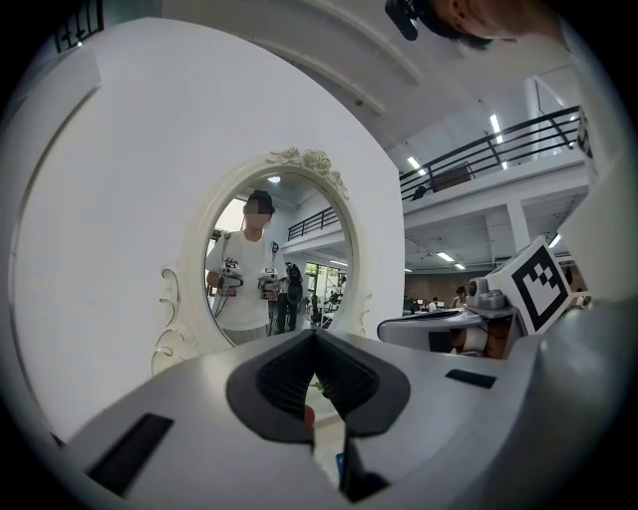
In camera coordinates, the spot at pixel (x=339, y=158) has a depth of 55.5 cm.
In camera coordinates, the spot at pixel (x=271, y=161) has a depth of 36.6 cm.
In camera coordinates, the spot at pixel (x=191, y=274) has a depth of 25.9 cm.
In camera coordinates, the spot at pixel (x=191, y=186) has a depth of 27.2 cm.
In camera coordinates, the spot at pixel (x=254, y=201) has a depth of 36.5 cm.
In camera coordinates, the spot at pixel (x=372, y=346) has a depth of 7.6 cm.
